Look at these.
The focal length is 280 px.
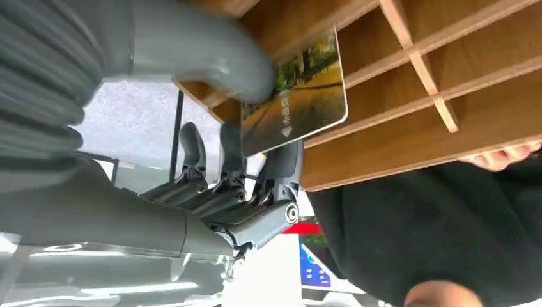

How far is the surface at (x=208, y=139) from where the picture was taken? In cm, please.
229 centimetres.
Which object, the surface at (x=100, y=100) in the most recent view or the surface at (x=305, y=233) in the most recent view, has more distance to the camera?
The surface at (x=100, y=100) in the most recent view.
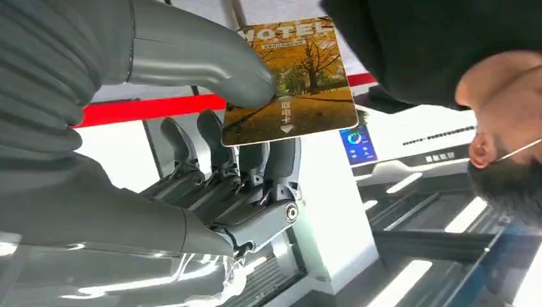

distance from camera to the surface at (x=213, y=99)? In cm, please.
76 centimetres.
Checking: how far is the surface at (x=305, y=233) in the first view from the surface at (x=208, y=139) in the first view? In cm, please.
138 centimetres.
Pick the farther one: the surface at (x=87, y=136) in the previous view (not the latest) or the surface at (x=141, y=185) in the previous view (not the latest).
The surface at (x=141, y=185) in the previous view (not the latest).
